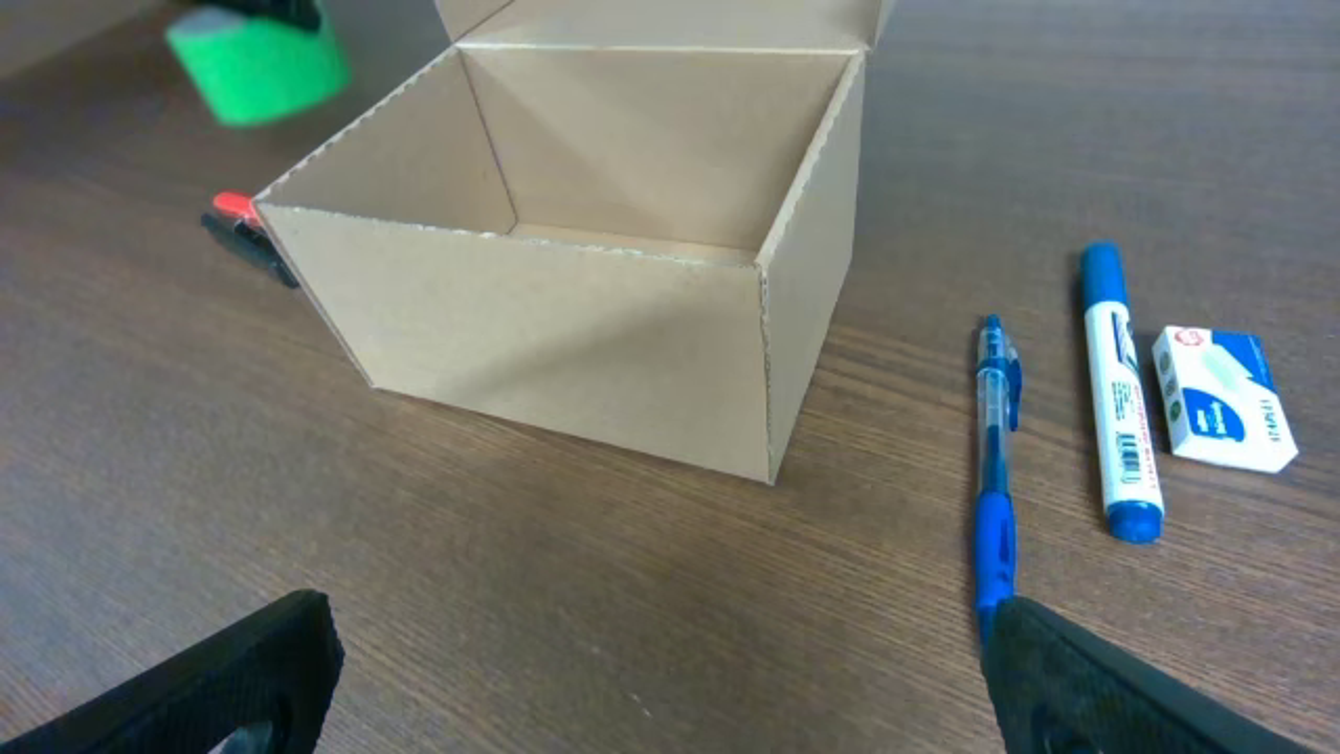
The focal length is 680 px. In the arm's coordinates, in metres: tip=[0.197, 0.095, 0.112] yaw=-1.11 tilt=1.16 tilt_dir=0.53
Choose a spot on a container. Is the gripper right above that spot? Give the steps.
Container: at (597, 296)
Where the gripper would land: below the image
Error right in the image: about -0.028 m
Error up in the image: about 0.120 m
Image right, in the arm's axes = (cos(yaw), sin(yaw)) = (cos(-1.11), sin(-1.11)) = (0.445, -0.896)
Image up, in the arm's axes = (-sin(yaw), cos(yaw)) = (0.896, 0.445)
Move = error right * image right + error up * image up = -0.028 * (0.445, -0.896) + 0.120 * (0.896, 0.445) = (0.095, 0.078) m
New position = tip + move = (0.197, 0.095) + (0.095, 0.078) = (0.292, 0.173) m
Distance to move = sqrt(0.095^2 + 0.078^2) = 0.123 m
Lined up (within 0.02 m)? 0.123 >= 0.02, so no
